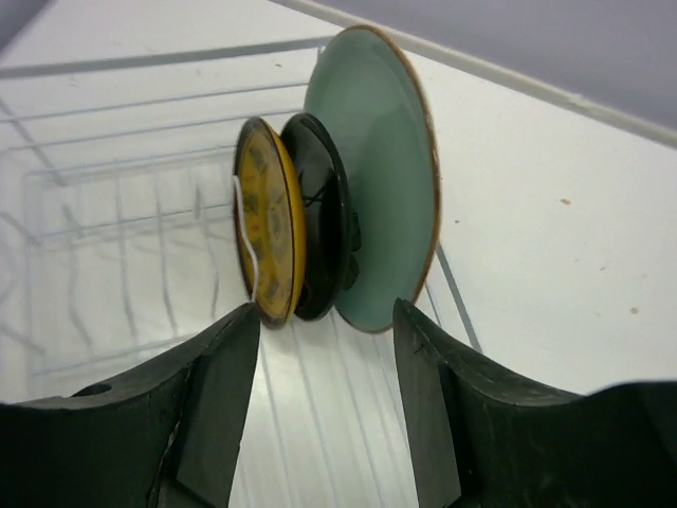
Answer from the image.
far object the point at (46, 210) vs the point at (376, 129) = the point at (46, 210)
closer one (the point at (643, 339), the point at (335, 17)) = the point at (643, 339)
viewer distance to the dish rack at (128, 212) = 0.37 meters
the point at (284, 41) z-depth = 0.47 meters
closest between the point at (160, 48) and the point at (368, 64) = the point at (368, 64)
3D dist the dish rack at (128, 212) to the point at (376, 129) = 0.25 meters
